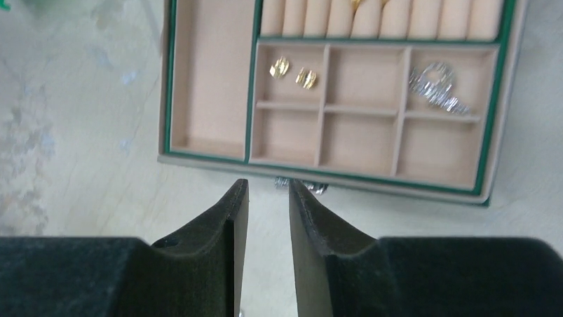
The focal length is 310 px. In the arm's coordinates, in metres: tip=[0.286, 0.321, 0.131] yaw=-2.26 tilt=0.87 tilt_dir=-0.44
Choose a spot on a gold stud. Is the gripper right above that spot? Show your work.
Gold stud: at (279, 68)
Going straight down, the gripper lands at: (294, 171)
Offset right in the picture: about -0.013 m
Offset up in the picture: about 0.072 m
Picture right, in the arm's axes = (cos(yaw), sin(yaw)) = (cos(-2.26), sin(-2.26)) = (-0.636, -0.772)
Picture up, in the arm's axes = (-sin(yaw), cos(yaw)) = (0.772, -0.636)
Move = offset right * picture right + offset up * picture up = -0.013 * (-0.636, -0.772) + 0.072 * (0.772, -0.636) = (0.064, -0.036) m
Target = tip + move = (0.286, 0.321) + (0.064, -0.036) = (0.350, 0.285) m
Distance to move = sqrt(0.064^2 + (-0.036)^2) = 0.073 m
Lined up (within 0.02 m)? 0.073 >= 0.02, so no
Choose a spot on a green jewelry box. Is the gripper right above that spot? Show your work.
Green jewelry box: at (349, 132)
Going straight down, the gripper lands at: (294, 171)
Offset right in the picture: about 0.035 m
Offset up in the picture: about 0.026 m
Picture right, in the arm's axes = (cos(yaw), sin(yaw)) = (cos(-2.26), sin(-2.26)) = (-0.636, -0.772)
Picture up, in the arm's axes = (-sin(yaw), cos(yaw)) = (0.772, -0.636)
Move = offset right * picture right + offset up * picture up = 0.035 * (-0.636, -0.772) + 0.026 * (0.772, -0.636) = (-0.002, -0.044) m
Target = tip + move = (0.286, 0.321) + (-0.002, -0.044) = (0.284, 0.277) m
Distance to move = sqrt((-0.002)^2 + (-0.044)^2) = 0.044 m
Lined up (within 0.02 m)? 0.044 >= 0.02, so no
